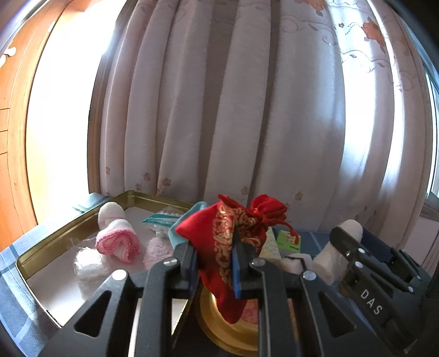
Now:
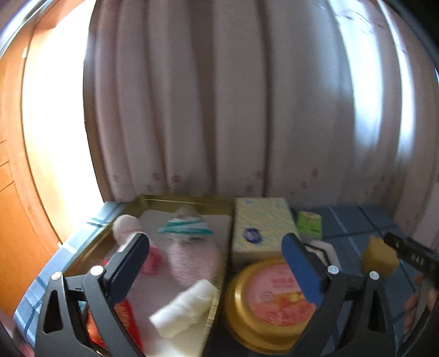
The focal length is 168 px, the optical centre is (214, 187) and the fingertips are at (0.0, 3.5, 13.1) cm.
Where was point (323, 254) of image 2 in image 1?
[301, 261]
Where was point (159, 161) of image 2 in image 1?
[153, 162]
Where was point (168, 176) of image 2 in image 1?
[159, 178]
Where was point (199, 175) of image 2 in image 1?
[187, 183]
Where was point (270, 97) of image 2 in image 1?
[267, 119]
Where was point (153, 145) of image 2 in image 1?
[150, 146]
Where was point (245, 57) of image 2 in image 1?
[250, 80]
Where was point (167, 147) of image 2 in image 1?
[163, 150]
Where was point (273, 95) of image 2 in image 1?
[269, 118]
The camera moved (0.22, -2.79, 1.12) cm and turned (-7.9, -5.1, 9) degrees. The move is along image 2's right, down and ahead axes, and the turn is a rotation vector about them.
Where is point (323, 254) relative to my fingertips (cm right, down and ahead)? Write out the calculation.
Match in image 1: (301, 261)
Lens distortion: too large to triangulate
Depth by eye: about 14.1 cm
Right of the camera: about 11.6 cm
Down from the camera: about 7.1 cm
From the fingertips = (right, down, depth) - fingertips = (11.6, 7.1, 14.1) - (0.0, 3.5, 13.1) = (11.6, 3.6, 1.0) cm
Between the fingers? no
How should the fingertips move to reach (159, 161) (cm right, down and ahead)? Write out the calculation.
Match in image 1: (153, 162)
Lens distortion: small
Corrected for the turn = (153, 162) rotated by (7.9, 5.1, -9) degrees = (163, 148)
Disparity in y = 148 - 161 = -13 px
Pixels from centre = 148 - 187 = -39 px
Depth = (focal length * move down - pixels from centre * move ahead) / disparity = (168 * (-2.79) - (-39) * 1.12) / (-13) = (-468.72 - (-43.68)) / (-13) = -425.04 / (-13) = 32.7 cm
Right of the camera: about -11.2 cm
Down from the camera: about -5.4 cm
From the fingertips = (right, down, depth) - fingertips = (-11.2, -5.4, 32.7) - (0.0, 3.5, 13.1) = (-11.2, -8.9, 19.6) cm
Between the fingers? no
